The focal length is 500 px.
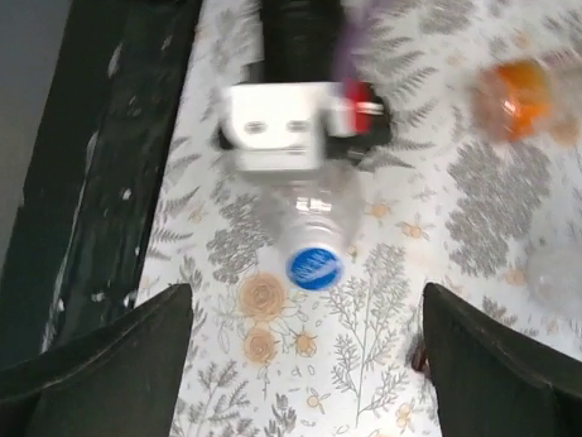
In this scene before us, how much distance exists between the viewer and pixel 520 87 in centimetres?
37.9

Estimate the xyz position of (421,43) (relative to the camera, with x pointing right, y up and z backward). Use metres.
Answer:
(0.121, 0.162, -0.460)

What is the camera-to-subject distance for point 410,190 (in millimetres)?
437

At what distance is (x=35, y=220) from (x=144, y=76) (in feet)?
0.542

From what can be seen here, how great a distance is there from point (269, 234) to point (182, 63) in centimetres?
18.4

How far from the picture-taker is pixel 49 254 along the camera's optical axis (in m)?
0.449

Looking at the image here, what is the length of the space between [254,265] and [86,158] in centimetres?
18.5

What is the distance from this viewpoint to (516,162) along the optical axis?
17.12 inches

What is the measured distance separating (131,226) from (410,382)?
0.917 ft

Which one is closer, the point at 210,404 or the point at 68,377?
the point at 68,377

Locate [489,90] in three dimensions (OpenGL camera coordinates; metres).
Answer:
(0.162, 0.105, -0.400)

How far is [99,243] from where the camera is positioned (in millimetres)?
451

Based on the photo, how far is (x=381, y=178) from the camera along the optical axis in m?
0.440

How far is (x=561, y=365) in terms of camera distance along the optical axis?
8.4 cm

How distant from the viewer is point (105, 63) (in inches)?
18.81

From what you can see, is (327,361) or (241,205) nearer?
(327,361)

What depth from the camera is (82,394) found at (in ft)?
0.256

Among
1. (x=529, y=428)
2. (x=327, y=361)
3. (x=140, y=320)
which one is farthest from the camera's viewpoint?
(x=327, y=361)

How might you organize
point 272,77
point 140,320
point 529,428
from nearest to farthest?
point 529,428 → point 140,320 → point 272,77

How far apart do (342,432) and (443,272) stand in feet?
0.525

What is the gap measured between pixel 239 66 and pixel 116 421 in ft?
1.367

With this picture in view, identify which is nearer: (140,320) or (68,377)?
(68,377)

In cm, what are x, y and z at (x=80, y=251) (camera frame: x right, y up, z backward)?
(-18.9, -3.0, -45.0)
